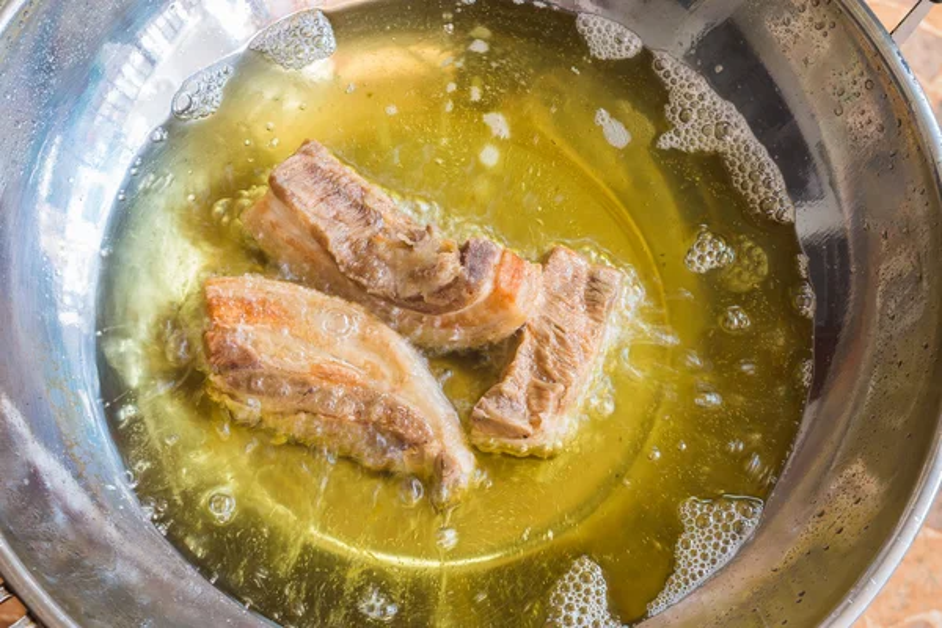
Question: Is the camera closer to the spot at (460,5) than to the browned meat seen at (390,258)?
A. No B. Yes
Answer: A

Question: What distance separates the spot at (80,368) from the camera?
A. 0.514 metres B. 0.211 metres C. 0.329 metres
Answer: A

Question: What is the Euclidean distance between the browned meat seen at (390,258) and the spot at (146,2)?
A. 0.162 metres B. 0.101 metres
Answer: A

